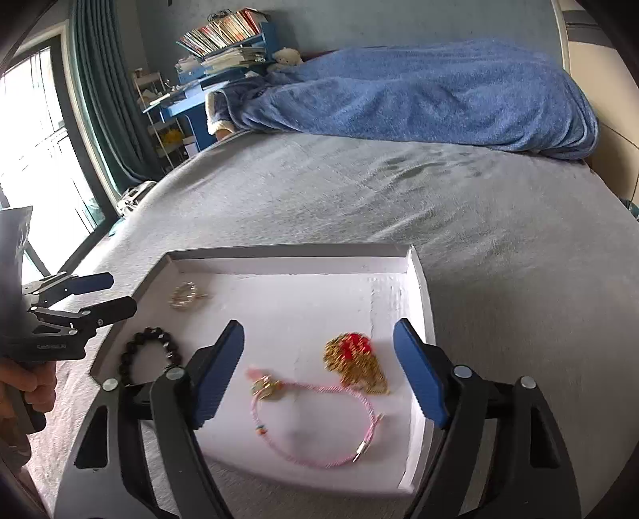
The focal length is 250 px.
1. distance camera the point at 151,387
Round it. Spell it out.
Six centimetres.
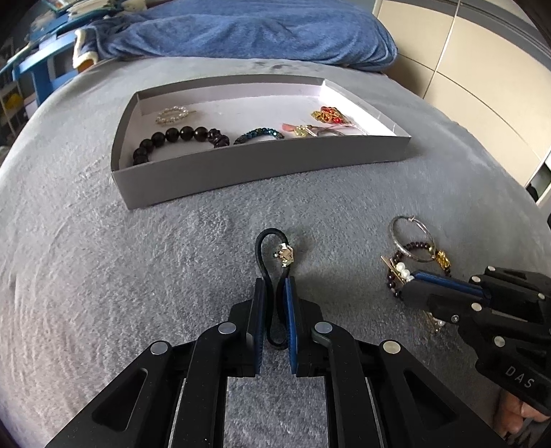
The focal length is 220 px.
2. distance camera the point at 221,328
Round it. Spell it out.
Eight centimetres.
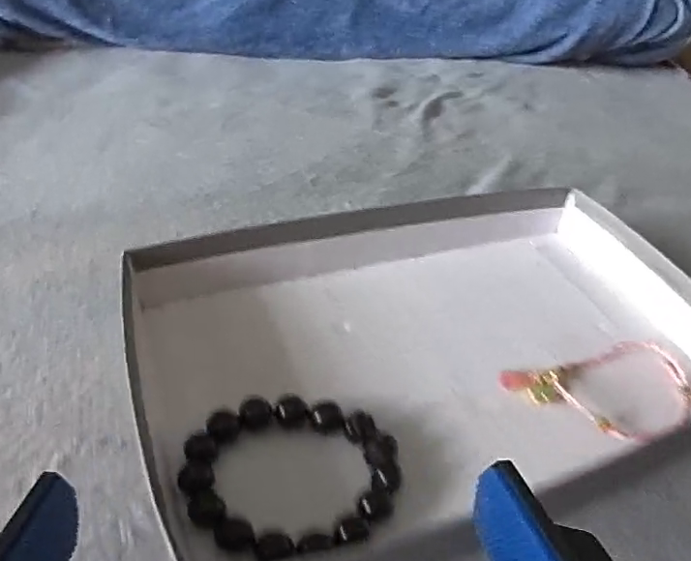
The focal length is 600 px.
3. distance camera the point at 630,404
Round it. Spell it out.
Twenty-seven centimetres.
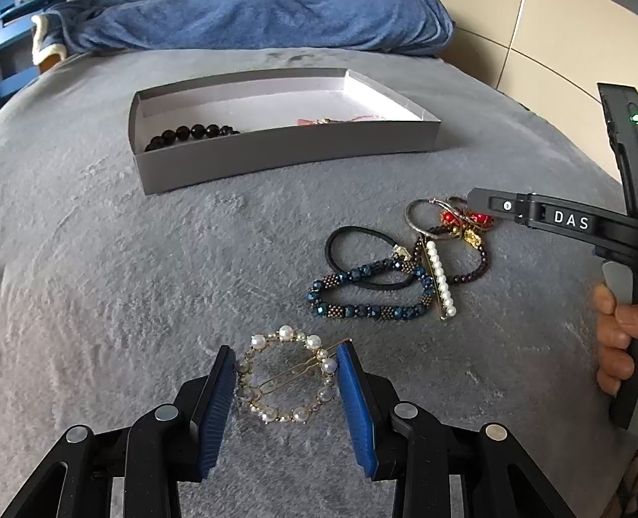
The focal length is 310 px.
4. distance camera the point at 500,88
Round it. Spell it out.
One hundred twenty centimetres.
